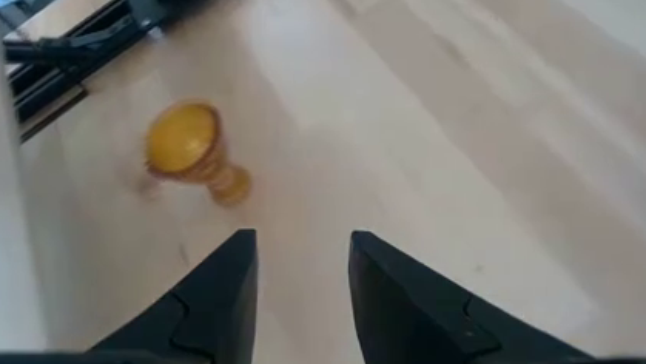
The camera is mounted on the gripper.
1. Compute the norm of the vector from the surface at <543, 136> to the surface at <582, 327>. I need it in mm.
135 mm
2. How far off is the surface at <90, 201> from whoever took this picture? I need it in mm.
488 mm
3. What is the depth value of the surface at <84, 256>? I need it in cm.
45.9 cm
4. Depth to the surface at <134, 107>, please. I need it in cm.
52.7 cm
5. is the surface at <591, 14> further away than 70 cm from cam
No
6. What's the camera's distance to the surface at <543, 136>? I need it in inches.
15.2 in
